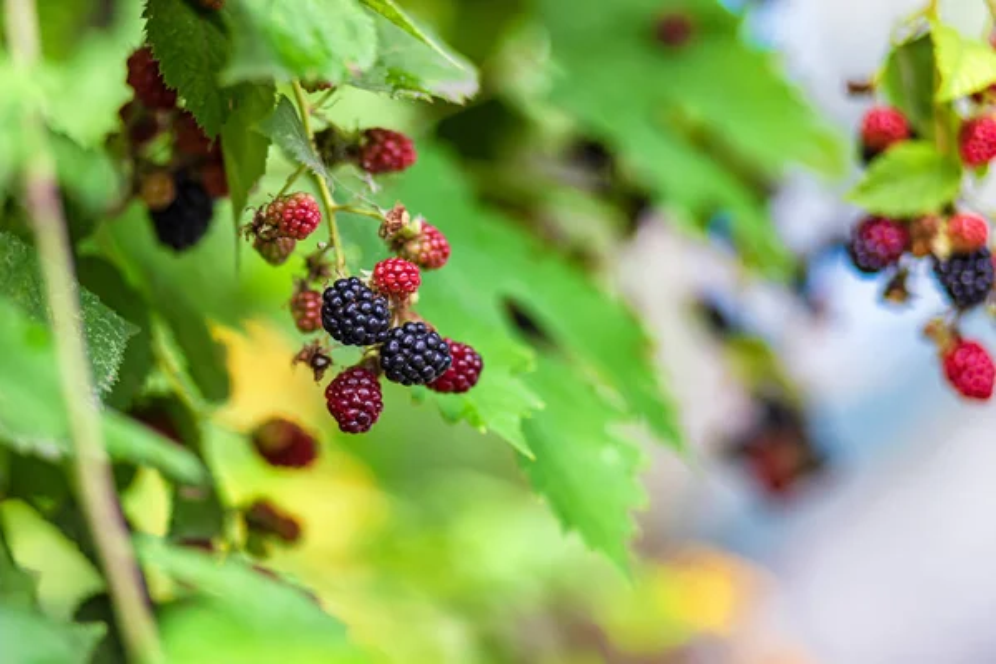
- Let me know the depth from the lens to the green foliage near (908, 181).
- 19 in.
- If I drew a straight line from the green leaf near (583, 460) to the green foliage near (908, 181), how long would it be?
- Just about 5 in.
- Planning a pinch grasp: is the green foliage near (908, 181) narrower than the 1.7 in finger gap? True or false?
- true
